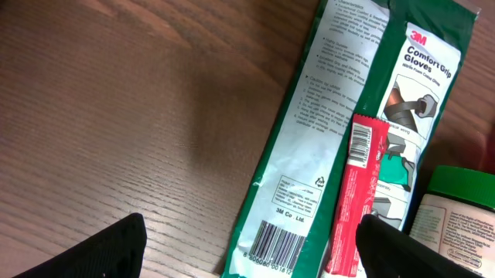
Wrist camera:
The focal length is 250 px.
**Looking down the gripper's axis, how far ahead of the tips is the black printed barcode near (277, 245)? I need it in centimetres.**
Roughly 6.6 centimetres.

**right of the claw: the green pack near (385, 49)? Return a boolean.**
True

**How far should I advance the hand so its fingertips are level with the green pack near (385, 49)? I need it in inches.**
Roughly 5.6 inches.

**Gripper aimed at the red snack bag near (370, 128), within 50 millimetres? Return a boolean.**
False

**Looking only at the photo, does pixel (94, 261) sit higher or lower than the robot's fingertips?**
Lower.

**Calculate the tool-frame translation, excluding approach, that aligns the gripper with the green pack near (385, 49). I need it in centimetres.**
Right: 11.0 centimetres and up: 4.9 centimetres.

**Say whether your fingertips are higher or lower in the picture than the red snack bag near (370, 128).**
Lower.

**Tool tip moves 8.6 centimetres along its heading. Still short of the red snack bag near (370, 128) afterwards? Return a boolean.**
True

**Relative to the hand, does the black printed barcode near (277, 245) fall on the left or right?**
Right.

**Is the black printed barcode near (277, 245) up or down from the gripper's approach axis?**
Down.

